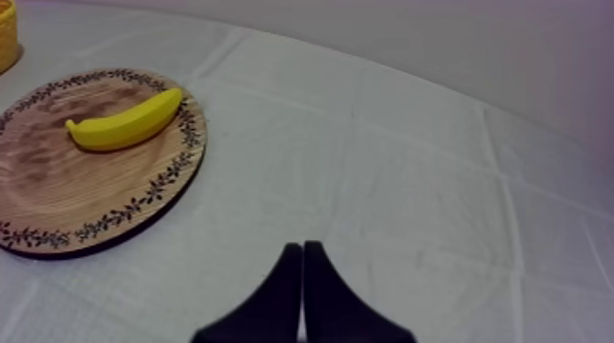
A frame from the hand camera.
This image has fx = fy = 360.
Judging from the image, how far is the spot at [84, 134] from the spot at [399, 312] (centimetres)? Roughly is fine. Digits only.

36

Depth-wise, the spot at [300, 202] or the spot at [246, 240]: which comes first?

spot at [246, 240]

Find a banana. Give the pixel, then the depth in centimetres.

[127, 121], 33 centimeters

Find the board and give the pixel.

[74, 192]

